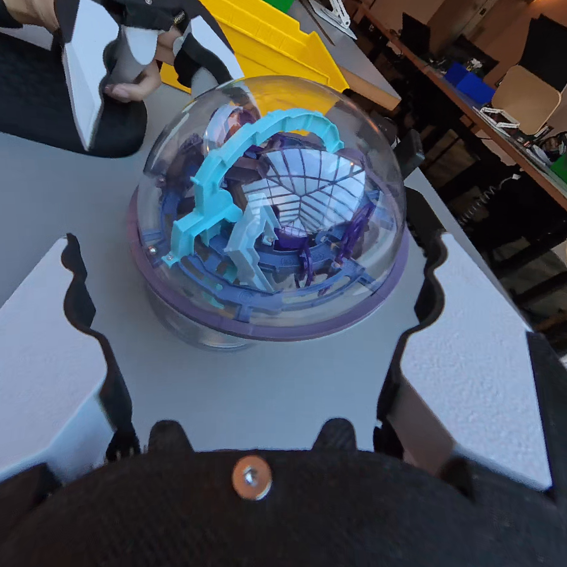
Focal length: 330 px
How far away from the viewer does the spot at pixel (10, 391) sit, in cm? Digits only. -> 6.5
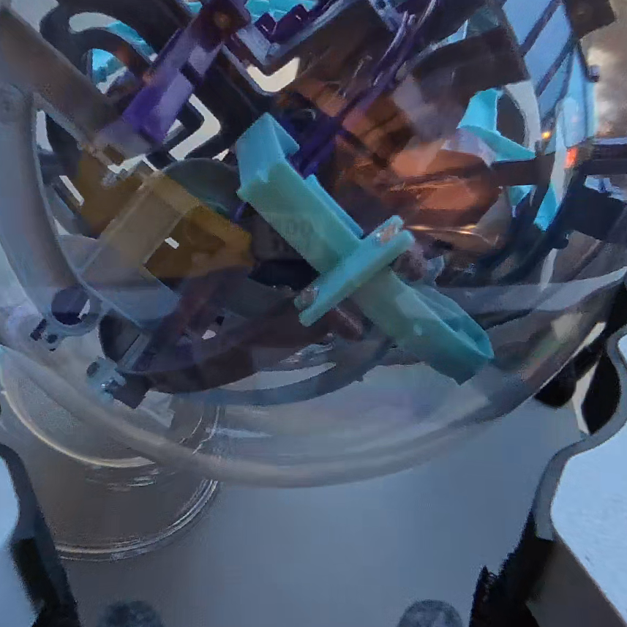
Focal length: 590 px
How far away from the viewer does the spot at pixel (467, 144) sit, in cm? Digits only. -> 9.7
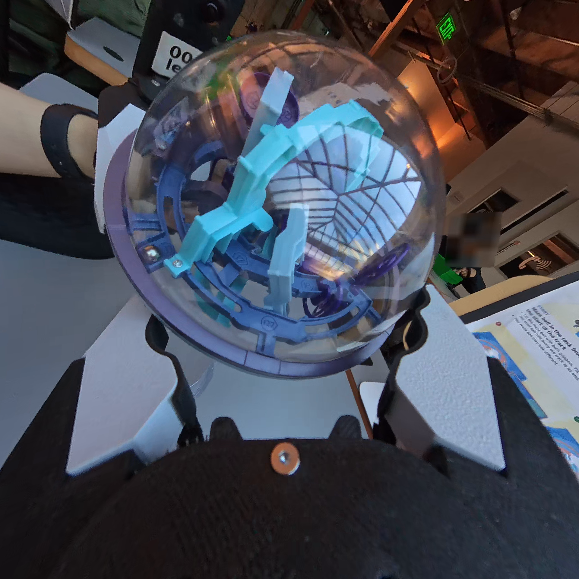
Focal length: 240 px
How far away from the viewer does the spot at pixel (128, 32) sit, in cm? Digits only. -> 63.9
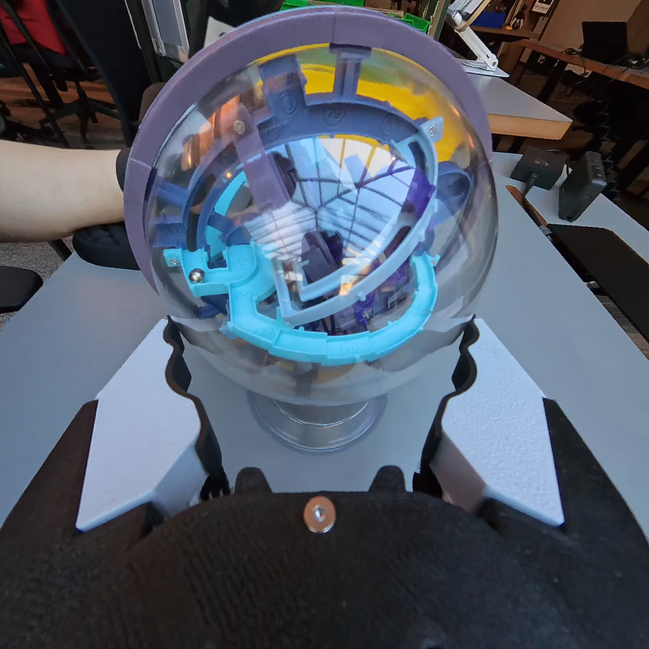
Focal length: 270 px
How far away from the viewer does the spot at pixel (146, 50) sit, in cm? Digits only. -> 52.6
